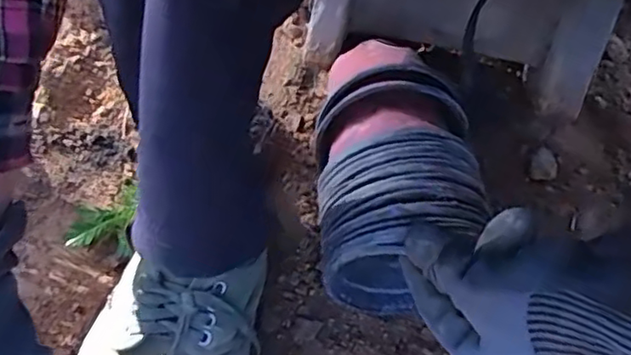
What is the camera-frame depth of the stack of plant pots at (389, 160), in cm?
39.5
